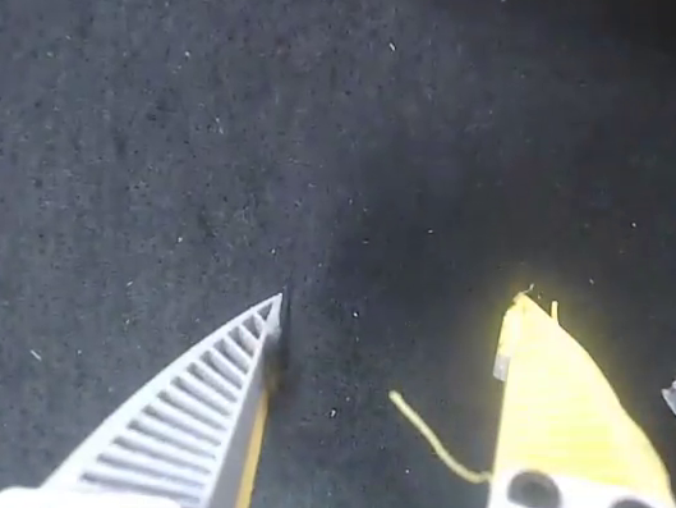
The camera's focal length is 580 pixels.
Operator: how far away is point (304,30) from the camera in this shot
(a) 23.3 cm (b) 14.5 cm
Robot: b
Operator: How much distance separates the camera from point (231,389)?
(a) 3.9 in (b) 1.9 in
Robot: a
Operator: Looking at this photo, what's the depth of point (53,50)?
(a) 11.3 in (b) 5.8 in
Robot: b
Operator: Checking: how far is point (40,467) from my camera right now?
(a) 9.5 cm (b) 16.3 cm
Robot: b
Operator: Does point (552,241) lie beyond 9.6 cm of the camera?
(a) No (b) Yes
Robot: b
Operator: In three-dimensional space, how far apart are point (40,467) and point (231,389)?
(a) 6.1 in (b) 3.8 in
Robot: b
